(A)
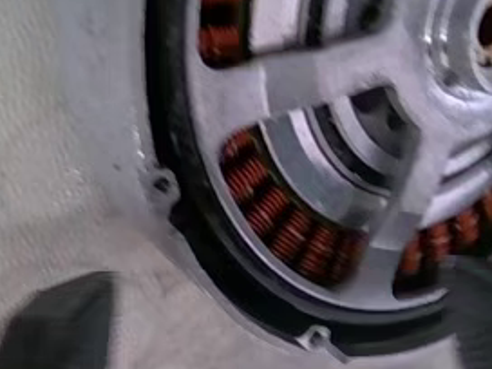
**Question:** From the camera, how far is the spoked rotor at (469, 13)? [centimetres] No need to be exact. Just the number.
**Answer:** 10

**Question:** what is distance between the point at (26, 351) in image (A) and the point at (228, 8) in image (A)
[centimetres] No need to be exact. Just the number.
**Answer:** 5

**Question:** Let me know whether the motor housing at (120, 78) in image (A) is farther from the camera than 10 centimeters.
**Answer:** no

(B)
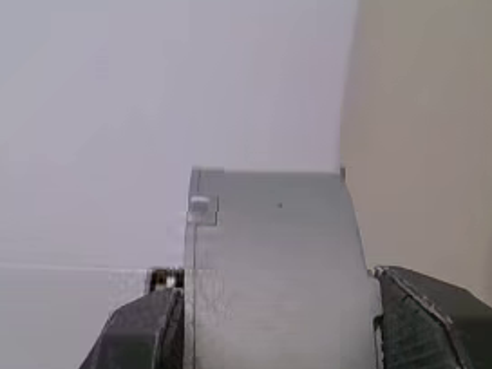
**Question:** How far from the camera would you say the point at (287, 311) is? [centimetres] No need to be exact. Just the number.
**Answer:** 9

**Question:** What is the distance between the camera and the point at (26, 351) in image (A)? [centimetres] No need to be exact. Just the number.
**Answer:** 9

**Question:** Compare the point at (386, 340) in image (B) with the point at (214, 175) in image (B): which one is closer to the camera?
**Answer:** point at (386, 340) in image (B)

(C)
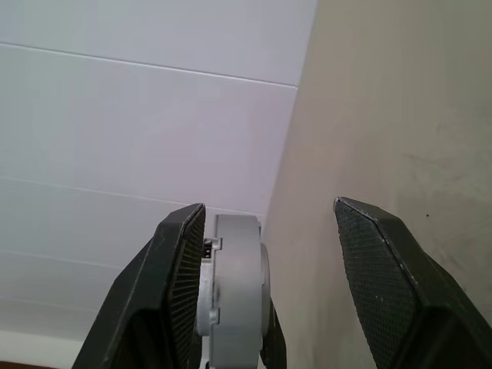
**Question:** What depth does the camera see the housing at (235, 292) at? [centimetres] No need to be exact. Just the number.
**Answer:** 12

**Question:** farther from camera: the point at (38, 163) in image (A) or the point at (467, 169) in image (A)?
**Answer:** point at (467, 169) in image (A)

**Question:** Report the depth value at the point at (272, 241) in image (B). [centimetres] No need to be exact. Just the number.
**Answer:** 10

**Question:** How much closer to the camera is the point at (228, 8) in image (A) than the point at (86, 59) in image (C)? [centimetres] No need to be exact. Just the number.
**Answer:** 54

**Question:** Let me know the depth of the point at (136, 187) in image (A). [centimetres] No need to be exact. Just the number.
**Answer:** 9

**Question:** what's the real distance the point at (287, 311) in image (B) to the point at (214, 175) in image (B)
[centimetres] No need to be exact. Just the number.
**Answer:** 3

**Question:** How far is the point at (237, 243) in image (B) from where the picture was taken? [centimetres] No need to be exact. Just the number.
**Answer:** 10

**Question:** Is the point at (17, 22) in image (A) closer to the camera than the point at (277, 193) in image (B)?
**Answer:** yes

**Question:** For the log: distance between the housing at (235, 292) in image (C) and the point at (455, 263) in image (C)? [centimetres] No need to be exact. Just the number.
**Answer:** 7

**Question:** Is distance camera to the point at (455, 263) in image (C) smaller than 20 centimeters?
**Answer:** yes

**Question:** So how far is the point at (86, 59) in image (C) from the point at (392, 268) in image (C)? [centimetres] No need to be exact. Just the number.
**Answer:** 72

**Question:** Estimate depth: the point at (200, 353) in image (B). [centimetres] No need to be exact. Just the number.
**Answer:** 9

